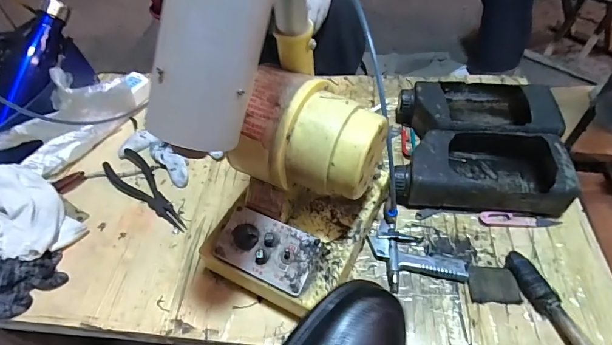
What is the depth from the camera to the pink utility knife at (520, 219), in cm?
48.1
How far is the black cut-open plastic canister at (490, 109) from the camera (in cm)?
58.1
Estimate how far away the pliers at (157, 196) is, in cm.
56.3
